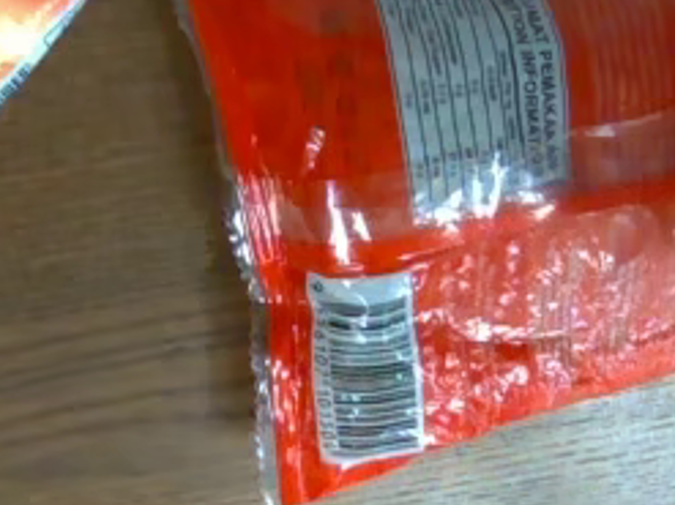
(1) What distance is the spot at pixel (230, 159) from the camera at?
1: 48.5 centimetres
2: 28.0 centimetres
3: 9.3 centimetres
4: 16.2 centimetres
Solution: 4: 16.2 centimetres
(2) Is it more than 40 centimetres from the camera to the spot at pixel (635, 328)?
1: Yes
2: No
Solution: 2: No
(3) Is the spot at pixel (474, 36) more in the foreground than the spot at pixel (534, 451)?
1: Yes
2: No
Solution: 1: Yes
(4) The spot at pixel (389, 247) is how far from the camera?
1: 7.0 centimetres
2: 26.9 centimetres
3: 17.2 centimetres
4: 11.0 centimetres
Solution: 3: 17.2 centimetres
(5) What's the z-distance of the spot at pixel (651, 110) from the camera?
1: 18.5 centimetres
2: 10.2 centimetres
Solution: 1: 18.5 centimetres
(6) what depth is the spot at pixel (105, 432) at
1: 11.3 centimetres
2: 6.6 centimetres
3: 19.3 centimetres
Solution: 3: 19.3 centimetres
(7) What is the direct line distance between the spot at pixel (230, 159) and the spot at pixel (651, 110)?
1: 8.2 centimetres
2: 0.8 centimetres
3: 3.9 centimetres
4: 1.8 centimetres
Solution: 1: 8.2 centimetres
